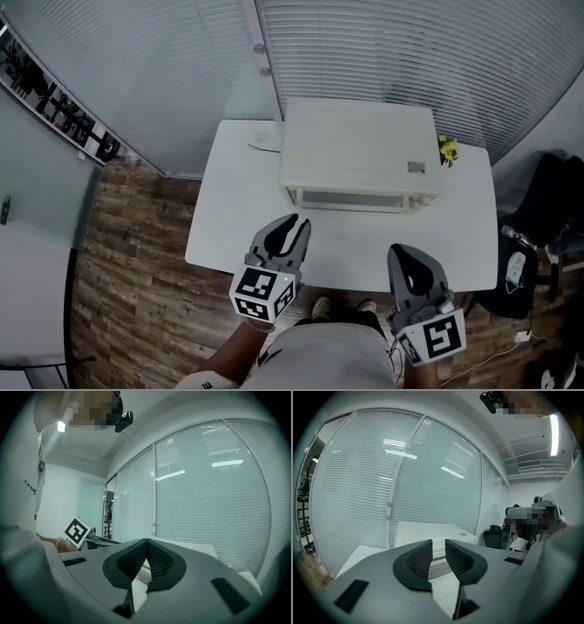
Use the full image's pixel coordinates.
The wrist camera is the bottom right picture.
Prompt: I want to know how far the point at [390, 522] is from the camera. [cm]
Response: approximately 44.7 centimeters

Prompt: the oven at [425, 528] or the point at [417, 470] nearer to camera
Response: the oven at [425, 528]

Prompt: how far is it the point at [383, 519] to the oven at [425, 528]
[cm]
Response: approximately 33.9 centimeters

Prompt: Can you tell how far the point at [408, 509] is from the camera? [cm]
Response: approximately 51.0 centimeters

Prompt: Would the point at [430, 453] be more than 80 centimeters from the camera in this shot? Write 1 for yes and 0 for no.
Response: 0

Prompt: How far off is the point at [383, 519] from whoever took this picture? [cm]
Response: approximately 42.2 centimeters

